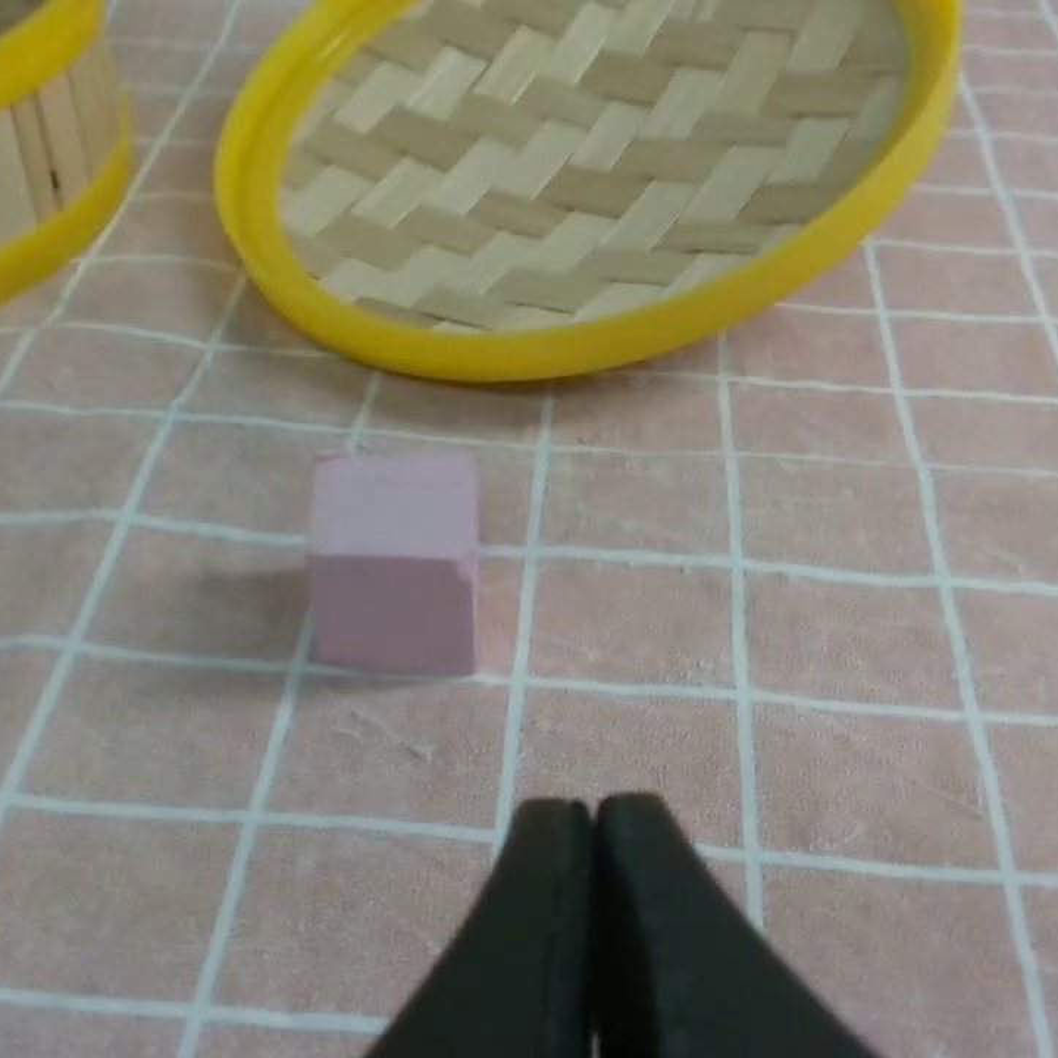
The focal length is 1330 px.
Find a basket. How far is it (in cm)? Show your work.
Position in the image: (540, 181)
Opposite edges: (218, 191), (904, 191)
Size in the image = 904 - 218 = 686 px
True size ≈ 20.6 cm
Distance = focal length * true size / size in the image = 1330 * 20.6 / 686 = 39.9 cm
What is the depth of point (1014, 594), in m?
0.32
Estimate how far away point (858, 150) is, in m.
0.38
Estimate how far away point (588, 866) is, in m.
0.10
